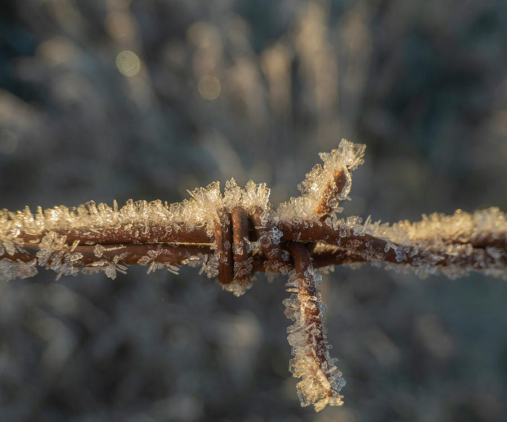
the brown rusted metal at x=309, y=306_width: 0.1 inches
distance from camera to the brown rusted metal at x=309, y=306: 1.9 inches
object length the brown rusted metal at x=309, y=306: 0.7 inches
